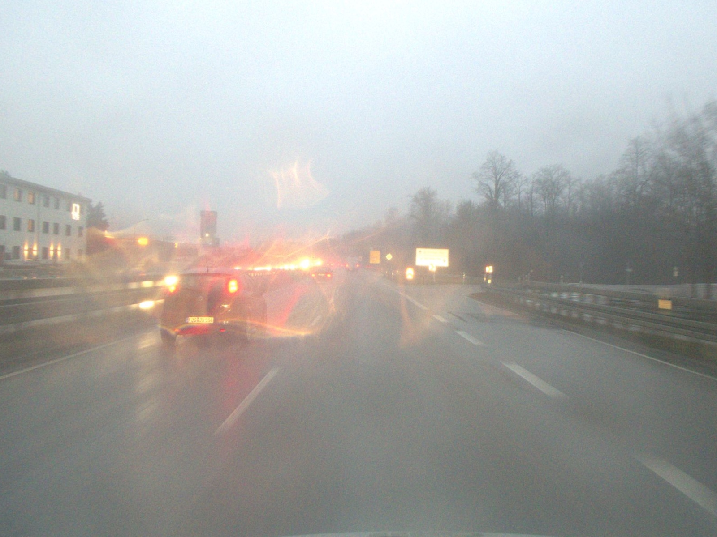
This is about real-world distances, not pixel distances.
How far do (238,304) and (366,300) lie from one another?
54615mm

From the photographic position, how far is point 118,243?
5549 cm

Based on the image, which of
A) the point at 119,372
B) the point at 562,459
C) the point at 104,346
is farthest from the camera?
the point at 104,346

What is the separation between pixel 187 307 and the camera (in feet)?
41.1

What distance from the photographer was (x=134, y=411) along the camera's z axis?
770 cm

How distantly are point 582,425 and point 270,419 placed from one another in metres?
3.15

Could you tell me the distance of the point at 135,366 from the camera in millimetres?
12131

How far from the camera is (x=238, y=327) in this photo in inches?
501

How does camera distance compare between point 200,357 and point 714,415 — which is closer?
point 714,415

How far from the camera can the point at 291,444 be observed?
20.9 ft

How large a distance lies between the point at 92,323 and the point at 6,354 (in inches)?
215

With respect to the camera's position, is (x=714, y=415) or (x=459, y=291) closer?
(x=714, y=415)

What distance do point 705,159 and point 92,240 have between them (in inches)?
1667

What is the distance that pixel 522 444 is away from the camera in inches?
249

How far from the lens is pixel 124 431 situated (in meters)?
6.94

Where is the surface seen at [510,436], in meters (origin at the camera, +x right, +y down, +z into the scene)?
(1.39, 1.46, 6.55)

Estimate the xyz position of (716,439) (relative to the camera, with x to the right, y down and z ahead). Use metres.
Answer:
(3.39, 1.54, 6.71)

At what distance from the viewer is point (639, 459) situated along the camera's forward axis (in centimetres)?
598

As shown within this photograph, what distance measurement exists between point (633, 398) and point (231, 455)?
5318 mm

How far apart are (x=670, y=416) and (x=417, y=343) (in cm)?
5928

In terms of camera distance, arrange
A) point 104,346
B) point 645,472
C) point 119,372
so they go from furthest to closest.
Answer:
point 104,346 > point 119,372 > point 645,472

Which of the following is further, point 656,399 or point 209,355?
point 209,355

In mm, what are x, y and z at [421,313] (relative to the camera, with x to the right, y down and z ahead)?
(5839, 3930, 66938)
